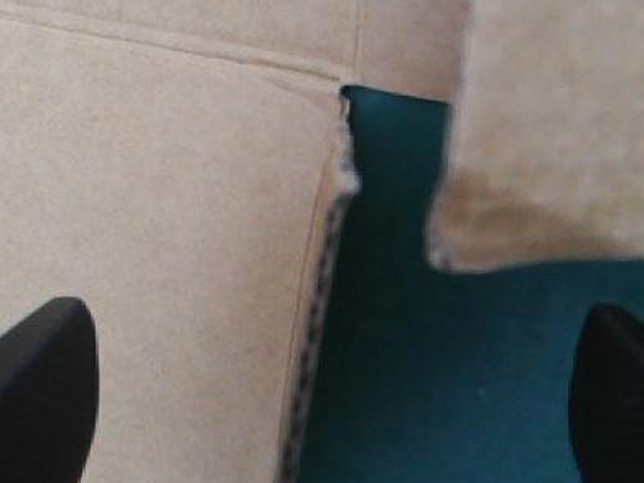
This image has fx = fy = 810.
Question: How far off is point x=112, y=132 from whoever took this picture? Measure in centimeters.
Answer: 18.1

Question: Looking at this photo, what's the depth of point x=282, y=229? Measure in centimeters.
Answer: 17.2

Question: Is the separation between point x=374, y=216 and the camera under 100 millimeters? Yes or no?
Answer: No.

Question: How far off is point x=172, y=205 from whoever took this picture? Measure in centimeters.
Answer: 18.1

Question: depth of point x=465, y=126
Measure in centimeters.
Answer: 14.6

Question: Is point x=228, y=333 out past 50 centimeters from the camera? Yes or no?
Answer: No.

